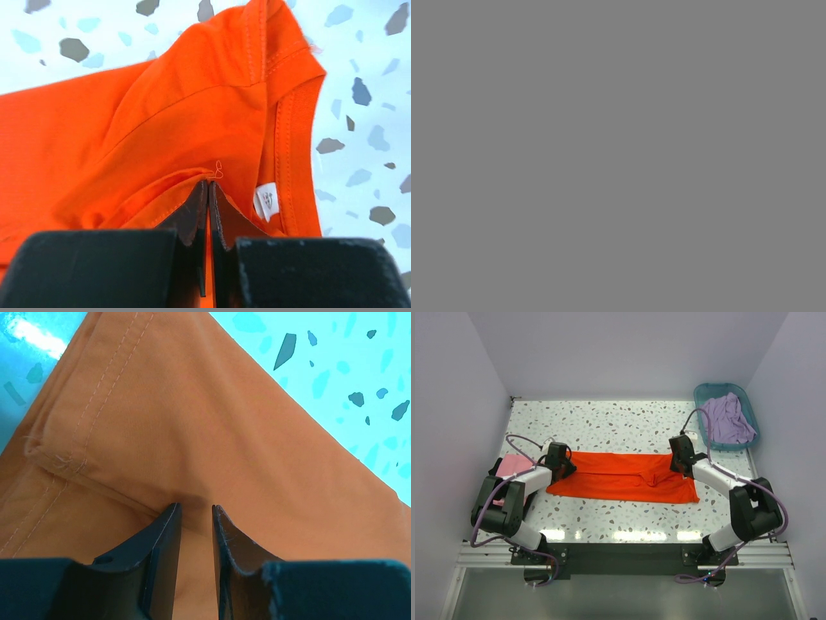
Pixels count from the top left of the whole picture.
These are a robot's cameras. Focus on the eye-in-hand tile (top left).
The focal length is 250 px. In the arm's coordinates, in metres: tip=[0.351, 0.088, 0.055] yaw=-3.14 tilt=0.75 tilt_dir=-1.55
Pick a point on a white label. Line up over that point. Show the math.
White label: at (266, 198)
Going straight down, the gripper lands at: (209, 178)
Offset right in the image ≈ 0.043 m
Offset up in the image ≈ -0.018 m
Image right, in the arm's axes = (cos(yaw), sin(yaw)) = (cos(-3.14), sin(-3.14)) = (-1.000, -0.002)
Image up, in the arm's axes = (-sin(yaw), cos(yaw)) = (0.002, -1.000)
Move = offset right × image right + offset up × image up = 0.043 × (-1.000, -0.002) + (-0.018) × (0.002, -1.000) = (-0.043, 0.018) m
Goal = tip + move = (0.351, 0.088) + (-0.043, 0.018) = (0.308, 0.106) m
Length of the move = √((-0.043)² + 0.018²) = 0.047 m
Lined up before the move (within 0.02 m)? 0.047 ≥ 0.02, so no
